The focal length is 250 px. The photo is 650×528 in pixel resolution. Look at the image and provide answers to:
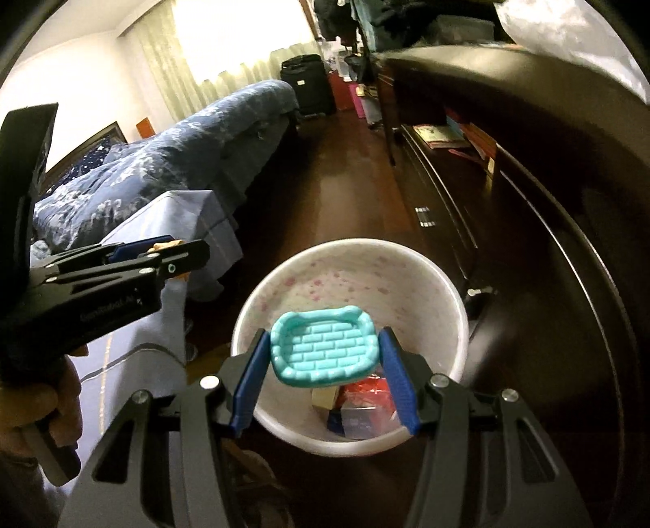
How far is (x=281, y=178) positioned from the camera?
1429mm

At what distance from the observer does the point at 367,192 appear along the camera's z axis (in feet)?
3.669

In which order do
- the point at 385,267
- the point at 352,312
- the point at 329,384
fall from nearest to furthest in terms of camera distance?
1. the point at 329,384
2. the point at 352,312
3. the point at 385,267

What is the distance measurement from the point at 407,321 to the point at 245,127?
3.364ft

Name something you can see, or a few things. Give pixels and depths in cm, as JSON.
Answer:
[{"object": "teal brick-patterned toy tray", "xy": [322, 351], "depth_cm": 11.3}]

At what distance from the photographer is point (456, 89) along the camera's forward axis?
222 mm

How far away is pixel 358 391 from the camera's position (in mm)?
340

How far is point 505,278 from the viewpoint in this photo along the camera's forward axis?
22.3 centimetres

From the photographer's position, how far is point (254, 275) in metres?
0.918

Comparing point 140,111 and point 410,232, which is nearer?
point 410,232

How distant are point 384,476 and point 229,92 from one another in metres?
3.467

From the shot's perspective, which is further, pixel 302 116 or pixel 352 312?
pixel 302 116

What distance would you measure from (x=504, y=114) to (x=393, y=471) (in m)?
0.620

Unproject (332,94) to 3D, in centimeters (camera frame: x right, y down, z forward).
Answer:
(6.3, -181.9, 212.9)

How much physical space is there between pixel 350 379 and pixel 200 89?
348.4 centimetres

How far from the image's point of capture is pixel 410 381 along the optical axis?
7.5 cm

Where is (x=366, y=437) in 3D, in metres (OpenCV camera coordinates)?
(0.057, 0.234, 0.290)

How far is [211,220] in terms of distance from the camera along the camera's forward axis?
495 millimetres
